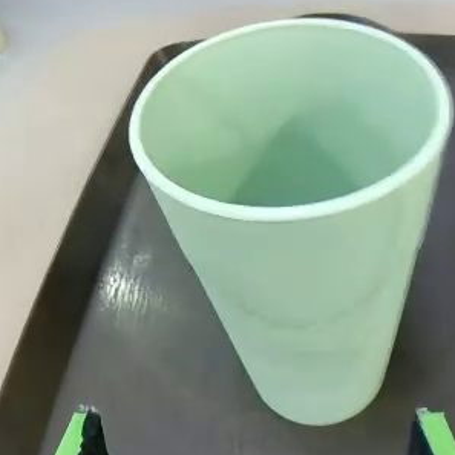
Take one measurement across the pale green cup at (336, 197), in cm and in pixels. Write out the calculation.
True size ~ 7.6 cm
Edge pixels: (196, 271), (446, 140)
Size in the image = sqrt((446 - 196)**2 + (271 - 140)**2) = 282 px
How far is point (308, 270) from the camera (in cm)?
13.5
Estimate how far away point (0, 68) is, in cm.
233.4
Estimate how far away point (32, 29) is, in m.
2.53
